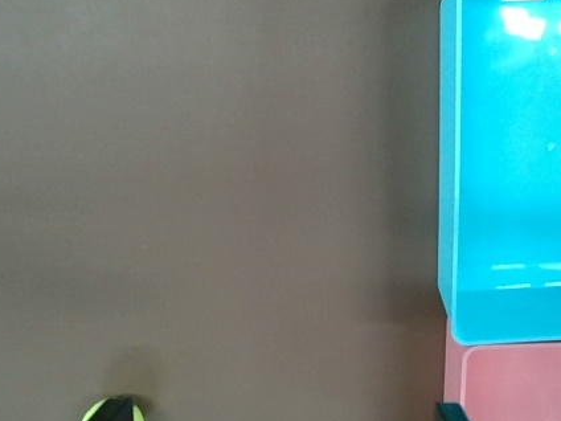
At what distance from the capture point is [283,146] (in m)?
0.514

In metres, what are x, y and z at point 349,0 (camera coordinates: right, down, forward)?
(0.065, -0.196, 0.480)

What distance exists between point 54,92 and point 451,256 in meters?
0.409

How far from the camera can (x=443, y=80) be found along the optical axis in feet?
1.516

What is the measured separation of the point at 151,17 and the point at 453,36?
279mm

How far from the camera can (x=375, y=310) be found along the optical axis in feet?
1.787

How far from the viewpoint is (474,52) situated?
18.93 inches

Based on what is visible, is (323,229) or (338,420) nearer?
(323,229)

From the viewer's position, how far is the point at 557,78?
0.479 metres

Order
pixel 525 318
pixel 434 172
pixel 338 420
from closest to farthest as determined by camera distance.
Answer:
pixel 525 318 → pixel 434 172 → pixel 338 420

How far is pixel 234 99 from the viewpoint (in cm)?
50.9

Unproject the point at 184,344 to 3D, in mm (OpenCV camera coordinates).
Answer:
(-105, 148, 570)

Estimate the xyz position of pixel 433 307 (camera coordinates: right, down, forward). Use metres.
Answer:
(0.165, 0.105, 0.539)

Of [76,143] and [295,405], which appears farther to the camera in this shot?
[295,405]

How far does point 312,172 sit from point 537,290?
270mm

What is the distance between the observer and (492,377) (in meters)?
0.550

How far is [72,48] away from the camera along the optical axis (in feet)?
1.674

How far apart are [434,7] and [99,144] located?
35.2 cm

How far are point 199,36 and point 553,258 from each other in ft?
1.395

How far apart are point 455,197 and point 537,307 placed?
16.8cm

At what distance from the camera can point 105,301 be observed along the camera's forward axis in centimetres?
56.5

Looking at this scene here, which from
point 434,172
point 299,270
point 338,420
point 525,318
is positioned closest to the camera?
point 525,318
